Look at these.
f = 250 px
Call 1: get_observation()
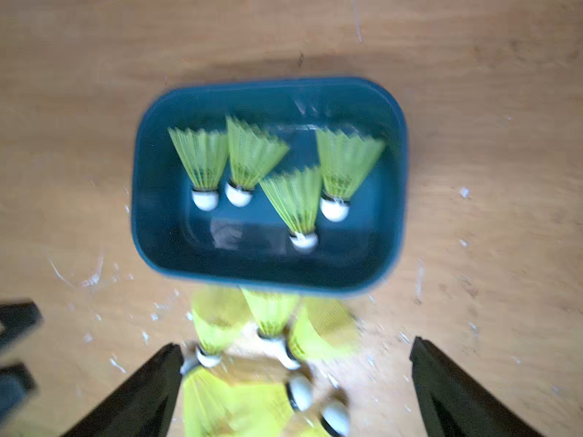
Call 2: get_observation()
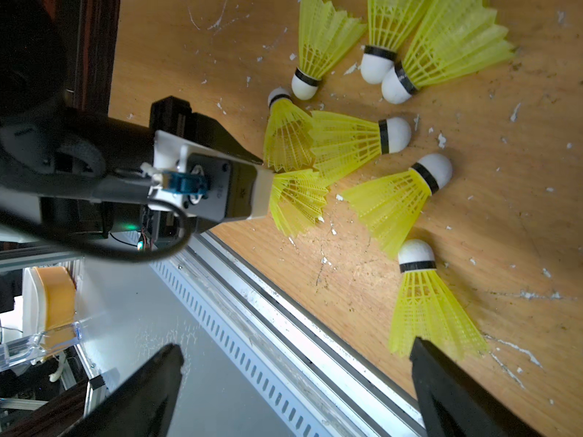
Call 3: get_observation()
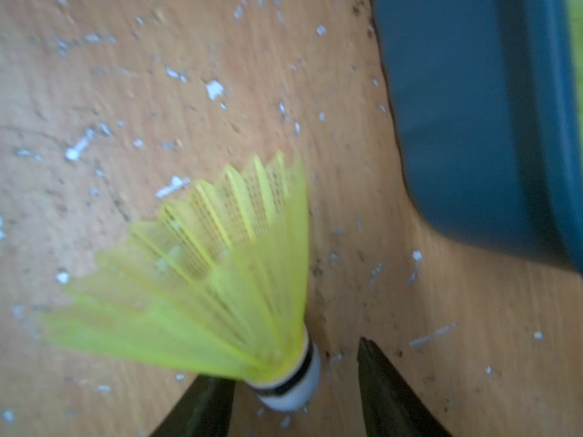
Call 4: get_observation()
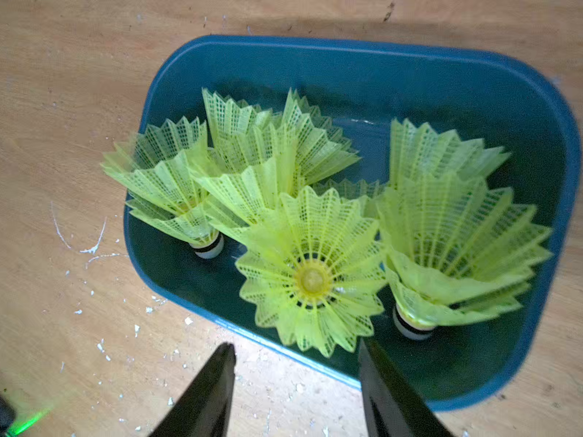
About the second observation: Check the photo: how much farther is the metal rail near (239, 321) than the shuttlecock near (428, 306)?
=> Roughly 14.4 centimetres farther from the camera.
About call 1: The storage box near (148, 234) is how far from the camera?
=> I'd say 23.8 centimetres.
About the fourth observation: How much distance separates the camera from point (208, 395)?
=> Looks like 7.5 centimetres.
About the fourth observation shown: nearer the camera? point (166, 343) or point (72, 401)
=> That's point (166, 343).
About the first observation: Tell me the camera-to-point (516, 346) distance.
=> I'd estimate 22.4 centimetres.
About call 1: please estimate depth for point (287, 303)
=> It's roughly 22.8 centimetres from the lens.
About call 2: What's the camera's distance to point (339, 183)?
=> 24.0 centimetres from the camera.
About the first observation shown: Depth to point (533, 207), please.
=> Estimated at 22.4 centimetres.
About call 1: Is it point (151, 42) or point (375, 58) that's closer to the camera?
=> Looks like point (375, 58).
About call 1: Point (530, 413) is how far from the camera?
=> Somewhere near 22.1 centimetres.
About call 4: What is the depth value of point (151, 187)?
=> Roughly 15.1 centimetres.
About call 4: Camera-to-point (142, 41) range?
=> Roughly 25.7 centimetres.
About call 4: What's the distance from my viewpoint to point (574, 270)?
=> Looks like 15.2 centimetres.
